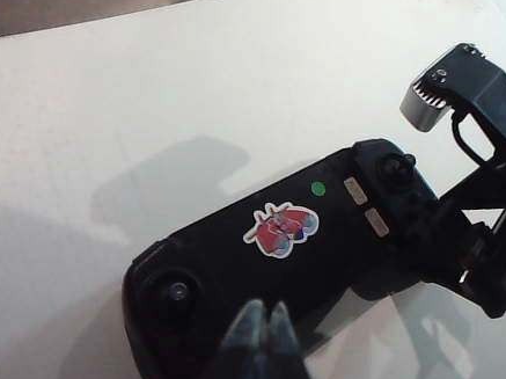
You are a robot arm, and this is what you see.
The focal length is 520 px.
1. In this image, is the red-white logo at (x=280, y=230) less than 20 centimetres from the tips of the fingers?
no
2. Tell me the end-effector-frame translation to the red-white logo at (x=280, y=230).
left 1.5 centimetres / down 14.4 centimetres / forward 19.1 centimetres
